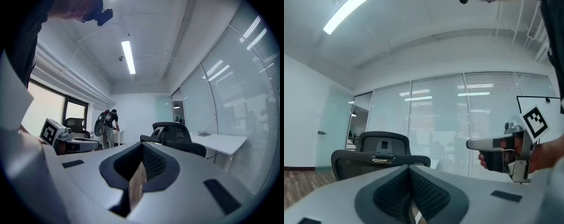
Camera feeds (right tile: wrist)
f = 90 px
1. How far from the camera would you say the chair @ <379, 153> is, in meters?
0.327 meters.
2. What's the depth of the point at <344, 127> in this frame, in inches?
82.0 inches.
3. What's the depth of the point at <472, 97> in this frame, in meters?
1.587 meters.
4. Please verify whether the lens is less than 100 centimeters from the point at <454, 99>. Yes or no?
No.
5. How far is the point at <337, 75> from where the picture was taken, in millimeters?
1882 millimeters.
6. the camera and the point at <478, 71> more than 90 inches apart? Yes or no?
No.
